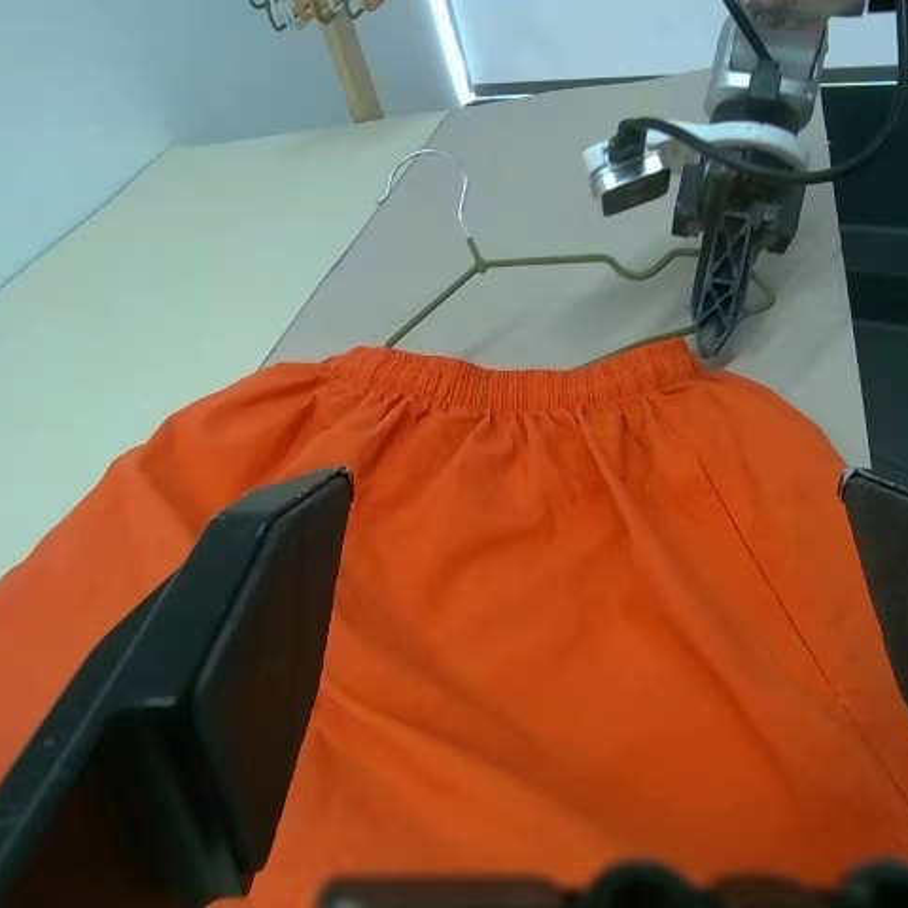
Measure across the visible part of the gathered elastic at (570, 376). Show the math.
Real span ~ 19.6 cm
Edge pixels: (357, 383), (703, 372)
Apparent span = sqrt((703 - 357)**2 + (383 - 372)**2) = 346 px
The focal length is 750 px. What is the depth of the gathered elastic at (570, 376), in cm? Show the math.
Depth = focal length * real span / apparent span = 750 * 19.6 / 346 = 42.5 cm
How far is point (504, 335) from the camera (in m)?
0.476
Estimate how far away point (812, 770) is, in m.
0.242
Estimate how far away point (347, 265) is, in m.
0.590
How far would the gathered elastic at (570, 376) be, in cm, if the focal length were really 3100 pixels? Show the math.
Depth = focal length * real span / apparent span = 3100 * 19.6 / 346 = 175.6 cm
